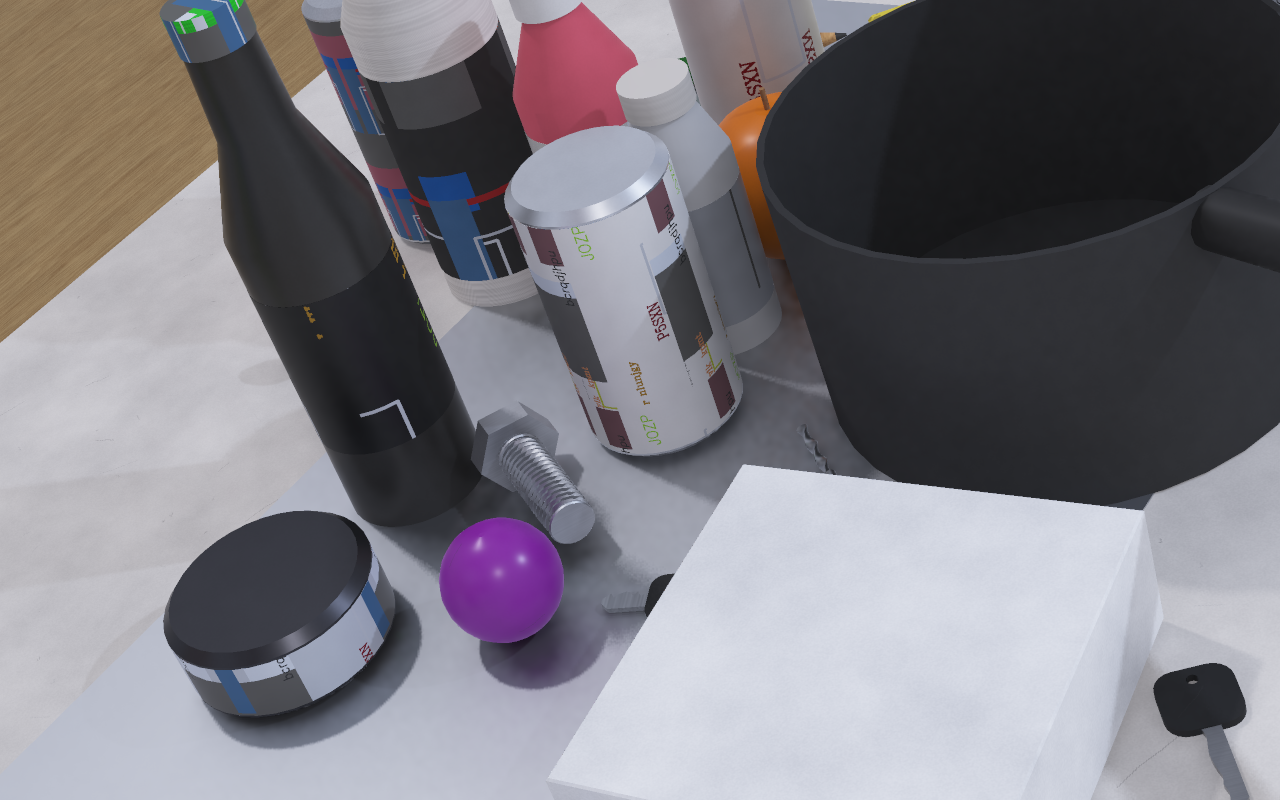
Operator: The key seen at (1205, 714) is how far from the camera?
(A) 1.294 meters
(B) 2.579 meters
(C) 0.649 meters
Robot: (C)
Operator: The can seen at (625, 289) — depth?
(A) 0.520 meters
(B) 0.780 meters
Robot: (B)
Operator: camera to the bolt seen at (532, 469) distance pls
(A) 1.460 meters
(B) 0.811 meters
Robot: (B)
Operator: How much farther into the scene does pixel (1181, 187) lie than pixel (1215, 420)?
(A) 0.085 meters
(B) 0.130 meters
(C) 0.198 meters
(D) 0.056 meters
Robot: (B)
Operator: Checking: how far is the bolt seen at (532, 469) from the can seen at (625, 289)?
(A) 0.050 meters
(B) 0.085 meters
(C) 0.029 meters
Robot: (B)
